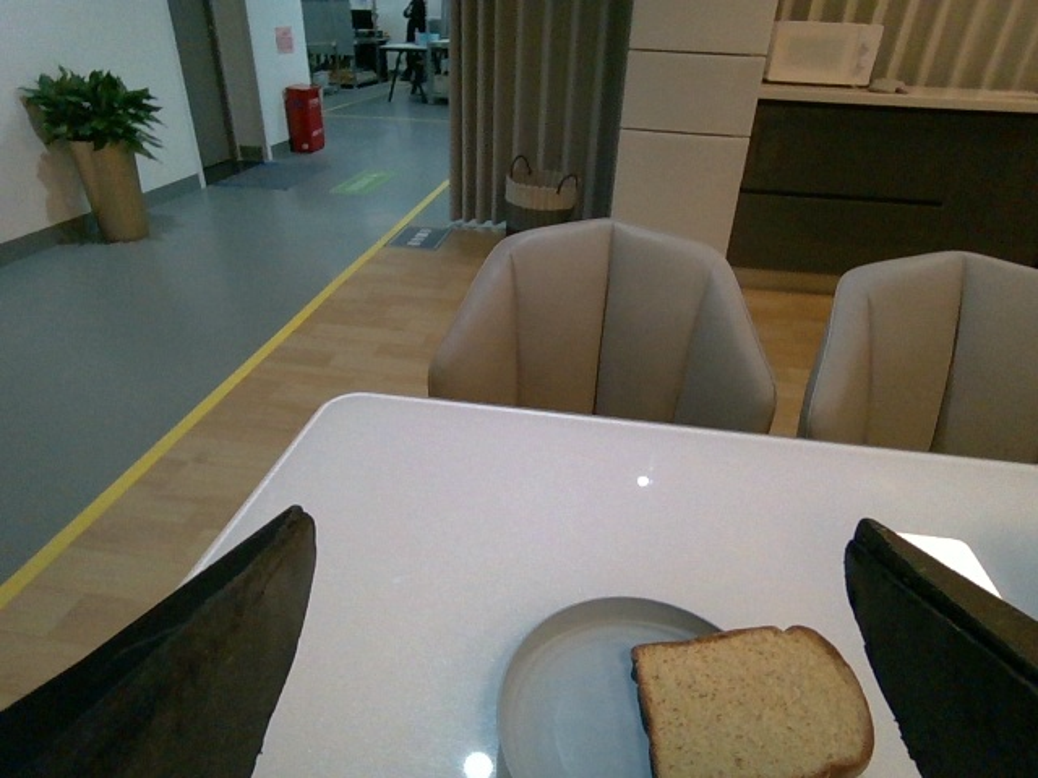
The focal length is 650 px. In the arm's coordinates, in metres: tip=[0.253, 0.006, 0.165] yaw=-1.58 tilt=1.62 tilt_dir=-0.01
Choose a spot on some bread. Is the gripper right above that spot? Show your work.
Bread: at (763, 701)
Spot straight below the gripper: below the image
Offset right in the image ≈ 0.168 m
Offset up in the image ≈ 0.215 m
Image right, in the arm's axes = (cos(yaw), sin(yaw)) = (cos(-1.58), sin(-1.58)) = (-0.009, -1.000)
Image up, in the arm's axes = (-sin(yaw), cos(yaw)) = (1.000, -0.009)
Move = offset right × image right + offset up × image up = 0.168 × (-0.009, -1.000) + 0.215 × (1.000, -0.009) = (0.213, -0.170) m
Goal = tip + move = (0.253, 0.006) + (0.213, -0.170) = (0.466, -0.164) m
Length of the move = √(0.213² + (-0.170)²) = 0.273 m
Lined up (within 0.02 m)? 0.273 ≥ 0.02, so no
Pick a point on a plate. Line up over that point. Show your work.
Plate: at (568, 704)
Spot straight below the gripper: below the image
Offset right in the image ≈ 0.037 m
Offset up in the image ≈ 0.223 m
Image right, in the arm's axes = (cos(yaw), sin(yaw)) = (cos(-1.58), sin(-1.58)) = (-0.009, -1.000)
Image up, in the arm's axes = (-sin(yaw), cos(yaw)) = (1.000, -0.009)
Move = offset right × image right + offset up × image up = 0.037 × (-0.009, -1.000) + 0.223 × (1.000, -0.009) = (0.223, -0.039) m
Goal = tip + move = (0.253, 0.006) + (0.223, -0.039) = (0.476, -0.033) m
Length of the move = √(0.223² + (-0.039)²) = 0.226 m
Already lined up (within 0.02 m)? 0.226 ≥ 0.02, so no
